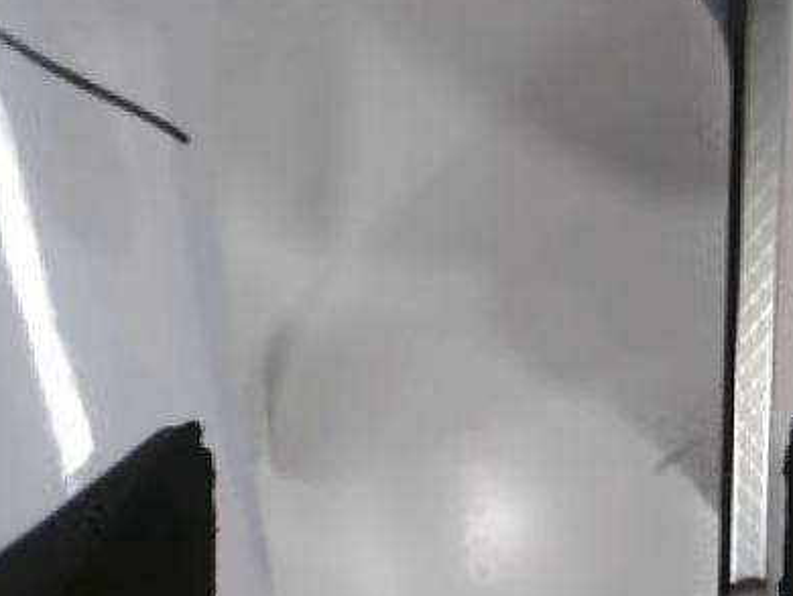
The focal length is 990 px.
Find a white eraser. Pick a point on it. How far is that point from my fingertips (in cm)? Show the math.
Where the fingertips would meet: pixel (493, 485), depth ≈ 12.1 cm
White eraser: pixel (476, 271), depth ≈ 11.9 cm
Ahead = object depth − fingertip depth = 11.9 − 12.1 = -0.2 cm
Right of the fingertips ≈ -0.2 cm
Down from the fingertips ≈ -2.6 cm
Distance = √(ahead² + right² + down²) = √((-0.2)² + (-0.2)² + (-2.6)²) = 2.6 cm
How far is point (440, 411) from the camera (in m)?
0.13
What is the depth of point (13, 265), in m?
0.16
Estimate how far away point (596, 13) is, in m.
0.11
